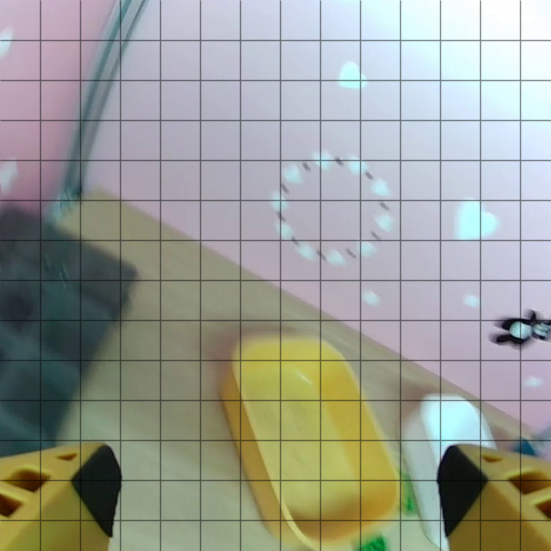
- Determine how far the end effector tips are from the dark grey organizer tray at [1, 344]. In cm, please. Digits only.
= 30.0
